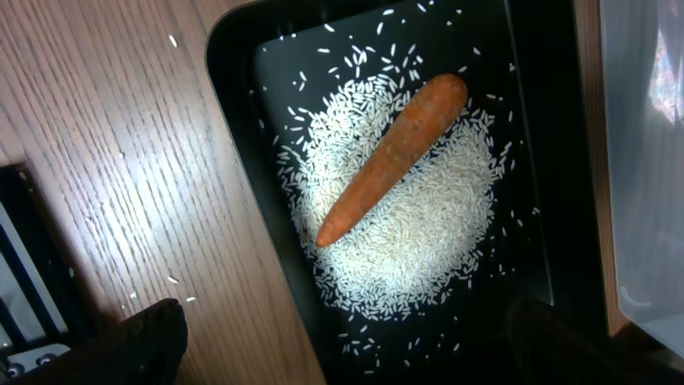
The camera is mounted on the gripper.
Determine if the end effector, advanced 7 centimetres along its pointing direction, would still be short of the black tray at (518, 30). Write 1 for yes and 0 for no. 1
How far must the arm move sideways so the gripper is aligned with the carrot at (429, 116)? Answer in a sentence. Measured left/right from the fingertips, the carrot at (429, 116) sits 48 millimetres right.
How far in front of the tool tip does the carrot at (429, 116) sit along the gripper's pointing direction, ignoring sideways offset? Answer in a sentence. To be level with the carrot at (429, 116), the gripper must still advance 122 millimetres.
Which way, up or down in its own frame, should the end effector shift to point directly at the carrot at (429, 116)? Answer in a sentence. In gripper coordinates, pointing straight at the carrot at (429, 116) requires the gripper to move up.
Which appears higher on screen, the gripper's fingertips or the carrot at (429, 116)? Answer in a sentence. In the photo, the carrot at (429, 116) appears higher than the gripper's fingertips.
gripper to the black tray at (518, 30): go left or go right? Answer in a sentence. The black tray at (518, 30) lies to the gripper's right.
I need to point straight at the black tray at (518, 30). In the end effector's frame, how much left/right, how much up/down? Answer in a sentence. The in-plane displacement from the gripper axis to the black tray at (518, 30) amounts to 108 millimetres right and 69 millimetres up.
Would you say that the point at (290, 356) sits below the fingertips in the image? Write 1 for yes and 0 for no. 1.
